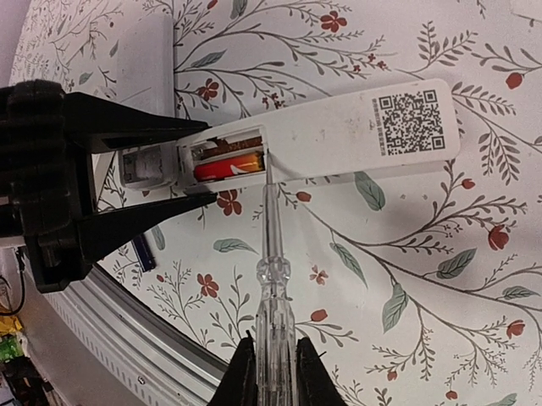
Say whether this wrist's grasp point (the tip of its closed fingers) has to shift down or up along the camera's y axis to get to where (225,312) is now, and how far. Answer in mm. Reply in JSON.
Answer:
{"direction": "down", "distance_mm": 24}

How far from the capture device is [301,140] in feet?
0.428

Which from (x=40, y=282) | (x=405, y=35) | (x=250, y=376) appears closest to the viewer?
(x=250, y=376)

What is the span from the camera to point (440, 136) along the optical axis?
0.336 ft

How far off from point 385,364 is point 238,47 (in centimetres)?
21.3

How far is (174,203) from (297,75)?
3.74 inches

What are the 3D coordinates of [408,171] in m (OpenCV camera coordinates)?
(0.067, -0.015, 0.131)

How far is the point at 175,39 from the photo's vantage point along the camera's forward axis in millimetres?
183

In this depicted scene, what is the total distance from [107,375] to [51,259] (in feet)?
0.978

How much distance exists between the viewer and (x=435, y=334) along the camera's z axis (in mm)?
130

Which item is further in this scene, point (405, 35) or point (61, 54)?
point (61, 54)

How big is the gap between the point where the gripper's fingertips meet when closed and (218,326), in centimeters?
11.4

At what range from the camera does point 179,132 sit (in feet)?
0.488

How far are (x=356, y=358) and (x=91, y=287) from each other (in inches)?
10.92

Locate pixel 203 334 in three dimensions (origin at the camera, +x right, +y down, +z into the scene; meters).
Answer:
(-0.052, 0.101, 0.200)

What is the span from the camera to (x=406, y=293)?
0.447 ft

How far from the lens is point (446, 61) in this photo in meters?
0.114

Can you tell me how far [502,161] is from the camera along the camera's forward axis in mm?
109

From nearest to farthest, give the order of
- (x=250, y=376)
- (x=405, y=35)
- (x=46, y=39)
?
(x=250, y=376) < (x=405, y=35) < (x=46, y=39)

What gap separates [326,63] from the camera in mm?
141

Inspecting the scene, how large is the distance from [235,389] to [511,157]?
0.150 meters

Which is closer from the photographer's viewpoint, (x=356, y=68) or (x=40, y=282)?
(x=40, y=282)

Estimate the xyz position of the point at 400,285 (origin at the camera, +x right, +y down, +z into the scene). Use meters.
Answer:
(0.067, 0.044, 0.137)

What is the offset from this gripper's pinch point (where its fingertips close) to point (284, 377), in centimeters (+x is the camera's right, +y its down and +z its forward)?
(0.2, -0.5, -2.5)

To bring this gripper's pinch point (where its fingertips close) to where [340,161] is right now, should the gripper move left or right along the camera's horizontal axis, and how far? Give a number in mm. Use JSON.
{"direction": "right", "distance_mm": 29}

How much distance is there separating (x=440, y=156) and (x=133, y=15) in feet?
0.867
